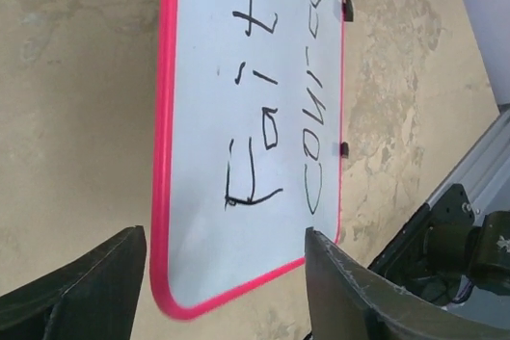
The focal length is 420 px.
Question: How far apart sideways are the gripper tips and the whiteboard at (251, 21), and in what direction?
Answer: 1.2 centimeters right

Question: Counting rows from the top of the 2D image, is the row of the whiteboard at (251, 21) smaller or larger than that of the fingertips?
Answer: smaller

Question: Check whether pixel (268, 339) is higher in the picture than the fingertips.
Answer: no

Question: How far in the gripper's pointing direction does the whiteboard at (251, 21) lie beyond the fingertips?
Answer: 13.5 centimeters

